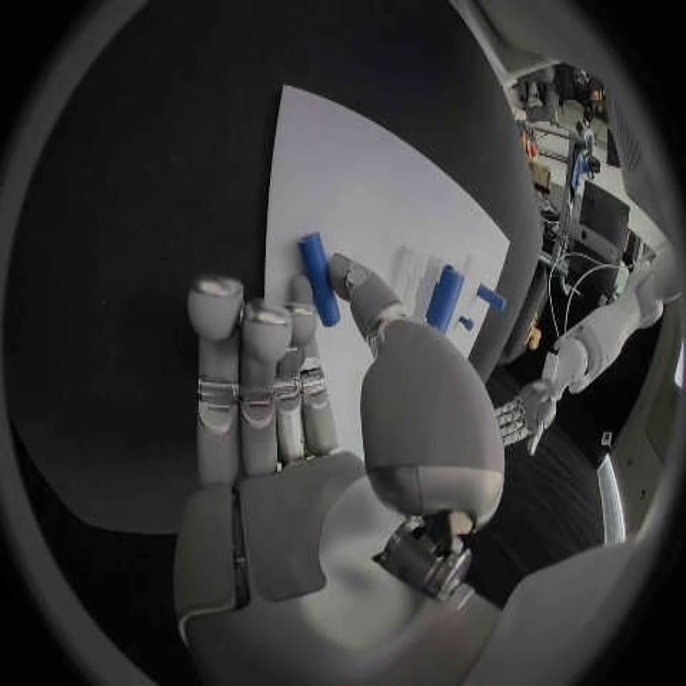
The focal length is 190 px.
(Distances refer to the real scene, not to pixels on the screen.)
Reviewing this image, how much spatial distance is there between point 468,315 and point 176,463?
1.366 feet

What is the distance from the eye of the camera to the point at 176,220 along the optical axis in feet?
0.258

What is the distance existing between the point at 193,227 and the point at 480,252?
0.998 feet

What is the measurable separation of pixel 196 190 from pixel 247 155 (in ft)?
0.108

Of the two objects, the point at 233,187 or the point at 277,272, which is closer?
the point at 233,187

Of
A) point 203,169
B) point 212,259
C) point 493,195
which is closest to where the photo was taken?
point 203,169

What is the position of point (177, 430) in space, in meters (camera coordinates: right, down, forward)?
(-0.151, 0.067, 0.138)

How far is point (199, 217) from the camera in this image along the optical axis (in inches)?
3.34

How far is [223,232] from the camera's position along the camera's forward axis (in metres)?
0.096

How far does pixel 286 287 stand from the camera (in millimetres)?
123

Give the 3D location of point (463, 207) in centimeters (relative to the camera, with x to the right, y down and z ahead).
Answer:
(13.4, -11.5, 16.0)

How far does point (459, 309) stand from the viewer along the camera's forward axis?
23.2cm

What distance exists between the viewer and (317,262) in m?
0.110

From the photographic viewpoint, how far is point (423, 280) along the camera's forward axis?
17.8cm

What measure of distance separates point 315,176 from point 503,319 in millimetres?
571

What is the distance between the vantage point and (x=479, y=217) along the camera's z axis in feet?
0.583

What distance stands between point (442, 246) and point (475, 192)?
8.3 centimetres

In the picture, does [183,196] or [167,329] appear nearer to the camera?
[183,196]

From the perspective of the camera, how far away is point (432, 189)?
5.34 inches

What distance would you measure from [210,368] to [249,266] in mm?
62

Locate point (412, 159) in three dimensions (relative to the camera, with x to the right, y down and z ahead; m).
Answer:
(0.058, -0.114, 0.117)

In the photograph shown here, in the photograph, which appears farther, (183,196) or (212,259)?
(212,259)

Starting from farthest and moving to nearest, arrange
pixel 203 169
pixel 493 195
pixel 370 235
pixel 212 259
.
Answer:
1. pixel 493 195
2. pixel 370 235
3. pixel 212 259
4. pixel 203 169
